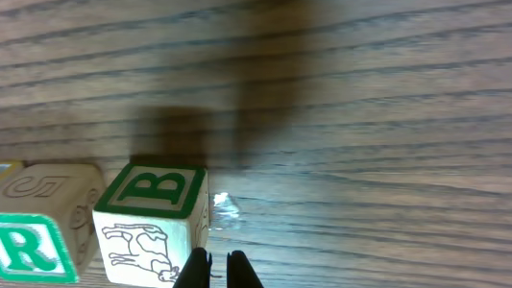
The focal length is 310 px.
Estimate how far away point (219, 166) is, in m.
0.11
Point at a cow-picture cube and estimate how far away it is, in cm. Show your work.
Position in the image: (152, 206)
Edge pixels: (148, 286), (153, 165)
Apparent size = sqrt((153 - 148)^2 + (286 - 165)^2) = 121 px
True size ≈ 4.1 cm
Distance from the camera = focal length * true size / apparent size = 310 * 4.1 / 121 = 10.5 cm
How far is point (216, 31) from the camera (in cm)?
9.2
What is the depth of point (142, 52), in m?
0.10
